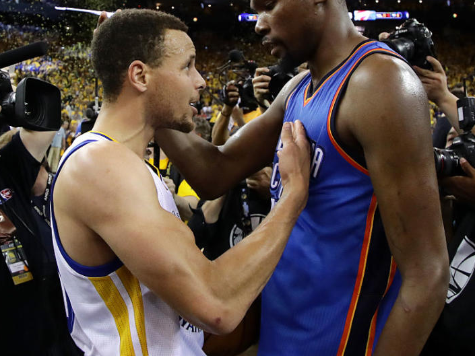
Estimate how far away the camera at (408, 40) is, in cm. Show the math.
Endpoints: (389, 33), (432, 68)
Actual span ≈ 19.9 cm
Apparent span = √((432 − 389)² + (68 − 33)²) = 55 px
Focal length ≈ 490 px
Distance = focal length × actual span ÷ apparent span = 490 × 19.9 ÷ 55 = 177.3 cm
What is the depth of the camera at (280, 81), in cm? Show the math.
Endpoints: (296, 67), (268, 99)
Actual span ≈ 22.1 cm
Apparent span = √((296 − 268)² + (99 − 67)²) = 43 px
Distance = focal length × actual span ÷ apparent span = 490 × 22.1 ÷ 43 = 251.8 cm
